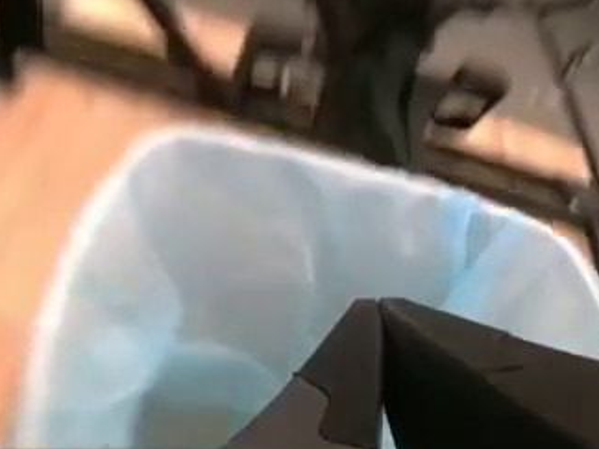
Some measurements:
Camera-to-spot at (354, 176) range?
A. 283mm
B. 184mm

A. 283mm

Now find how far the spot at (516, 119) is from the spot at (354, 176).
A. 1384mm
B. 2398mm
C. 461mm
D. 799mm

B. 2398mm

Taking depth into account, what's the distance between the spot at (381, 106) and the spot at (222, 2)?
A. 19289mm
B. 4417mm
C. 9230mm
D. 2113mm

D. 2113mm

What distance is the spot at (381, 106) from the camera at?
A. 354mm
B. 94mm
C. 182mm

A. 354mm

Please compute the straight-line distance between the spot at (479, 115) and the spot at (411, 165).
A. 104mm
B. 207mm

A. 104mm

